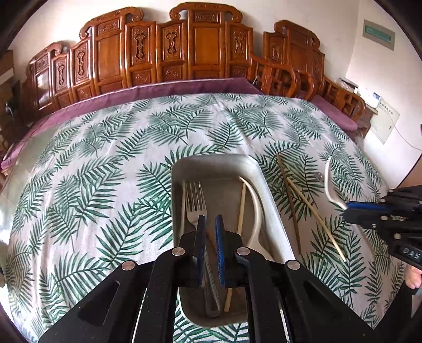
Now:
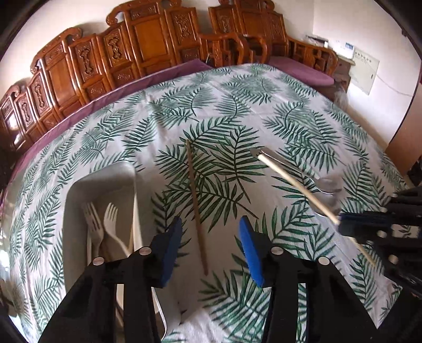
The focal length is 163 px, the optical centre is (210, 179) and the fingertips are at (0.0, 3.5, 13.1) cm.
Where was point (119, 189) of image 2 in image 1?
[217, 179]
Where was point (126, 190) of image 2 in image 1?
[224, 181]
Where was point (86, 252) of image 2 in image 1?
[179, 231]
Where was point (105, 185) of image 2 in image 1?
[209, 171]
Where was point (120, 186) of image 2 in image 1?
[222, 175]
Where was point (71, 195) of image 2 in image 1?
[175, 170]
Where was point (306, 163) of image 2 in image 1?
[345, 190]
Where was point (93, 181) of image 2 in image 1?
[199, 163]
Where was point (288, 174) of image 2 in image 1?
[337, 196]
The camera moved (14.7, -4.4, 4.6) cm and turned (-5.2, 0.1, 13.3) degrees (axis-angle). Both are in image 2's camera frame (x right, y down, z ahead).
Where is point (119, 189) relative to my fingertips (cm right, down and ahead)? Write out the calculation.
Same point in image 1: (217, 179)
Lens distortion: too large to triangulate
Depth ≈ 21.5 cm
Right of the camera ≈ -13.6 cm
Down from the camera ≈ 1.5 cm
Offset = (right, down, depth) − fingertips = (-13.6, 1.5, 21.5) − (0.0, 3.5, 13.1) = (-13.6, -2.0, 8.4) cm
Between the fingers? no
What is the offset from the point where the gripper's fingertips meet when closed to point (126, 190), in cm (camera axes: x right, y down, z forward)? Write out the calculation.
Same point in image 1: (224, 181)
Lens distortion: too large to triangulate
Depth ≈ 21.7 cm
Right of the camera ≈ -12.4 cm
Down from the camera ≈ 1.5 cm
Offset = (right, down, depth) − fingertips = (-12.4, 1.5, 21.7) − (0.0, 3.5, 13.1) = (-12.4, -2.0, 8.6) cm
Between the fingers? no
